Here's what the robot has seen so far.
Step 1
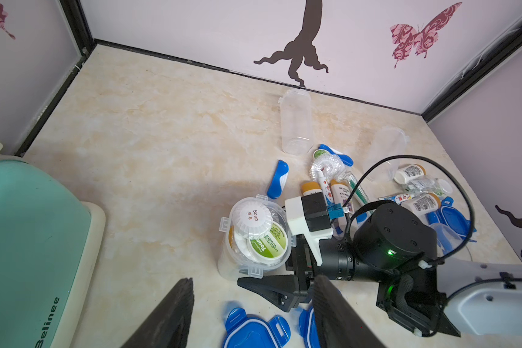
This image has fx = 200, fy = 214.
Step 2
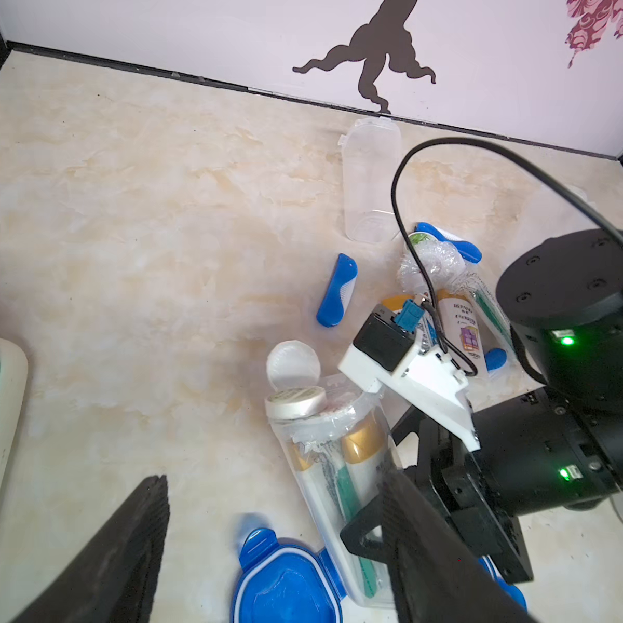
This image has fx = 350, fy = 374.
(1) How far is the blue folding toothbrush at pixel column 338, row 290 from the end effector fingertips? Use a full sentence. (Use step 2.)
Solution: From the end effector fingertips to the blue folding toothbrush at pixel column 338, row 290 it is 0.329 metres.
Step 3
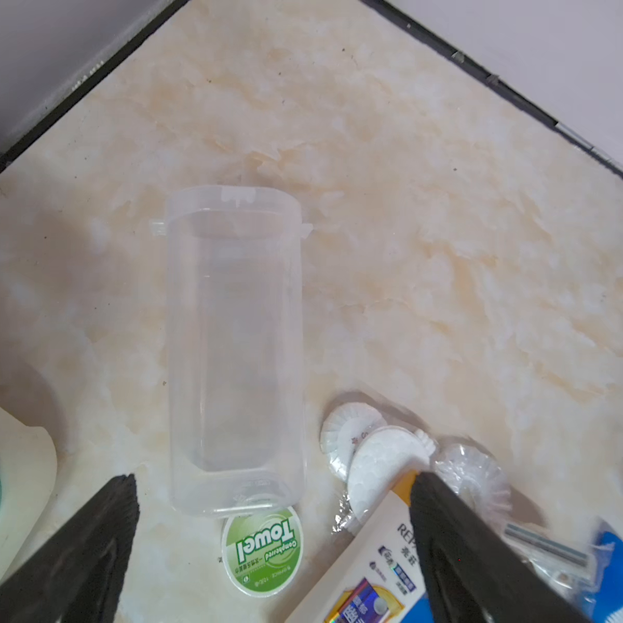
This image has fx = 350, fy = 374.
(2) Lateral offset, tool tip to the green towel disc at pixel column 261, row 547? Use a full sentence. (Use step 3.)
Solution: Measured sideways from the fingers, the position of the green towel disc at pixel column 261, row 547 is 0.005 metres to the left.
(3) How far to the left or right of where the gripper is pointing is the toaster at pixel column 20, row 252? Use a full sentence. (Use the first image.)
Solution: The side offset from the fingertips to the toaster at pixel column 20, row 252 works out to 0.198 metres to the left.
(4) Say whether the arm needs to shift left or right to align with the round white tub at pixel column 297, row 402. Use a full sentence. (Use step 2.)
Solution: Measured against the claw, the round white tub at pixel column 297, row 402 lies right.
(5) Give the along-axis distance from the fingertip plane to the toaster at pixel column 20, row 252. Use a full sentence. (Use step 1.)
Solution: Measured along the approach axis, the fingertips are short of the toaster at pixel column 20, row 252 by 0.065 metres.
